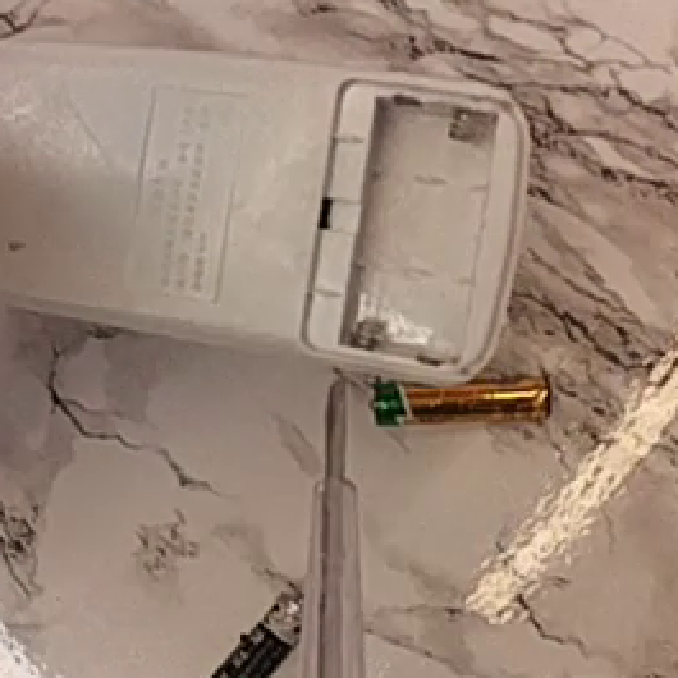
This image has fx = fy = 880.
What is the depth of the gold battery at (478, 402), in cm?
20.9
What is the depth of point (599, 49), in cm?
24.3
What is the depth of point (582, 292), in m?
0.219
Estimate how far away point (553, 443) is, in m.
0.207
